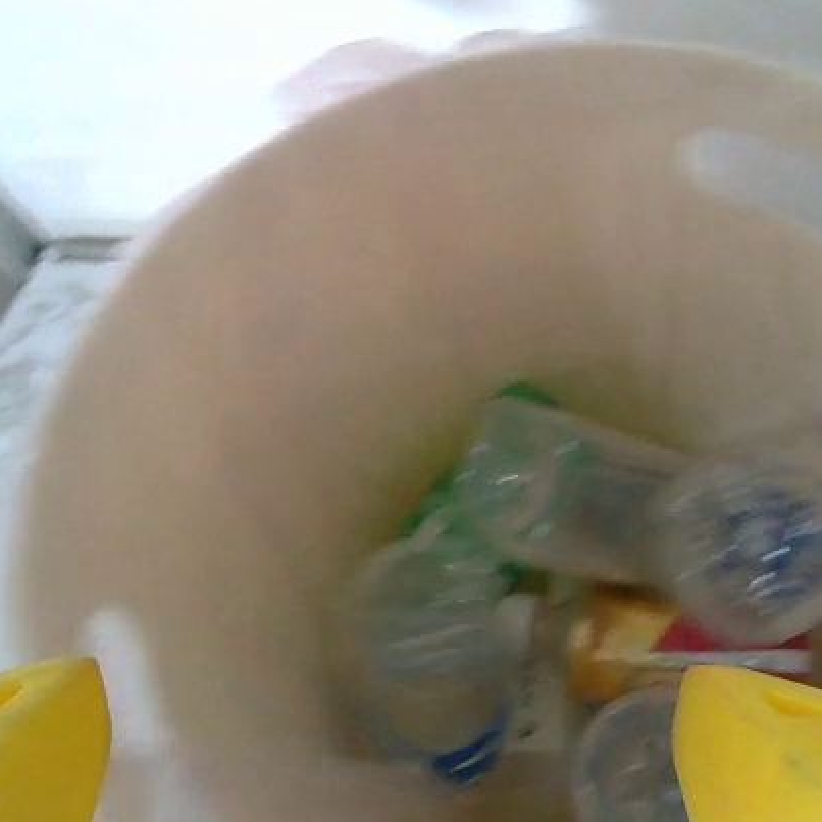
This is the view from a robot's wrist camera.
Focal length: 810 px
* **left or right from the fingertips to the bin at [347, 306]:** left
* **jaw tips to the bin at [347, 306] forward along the approach axis (inches):** 9.5
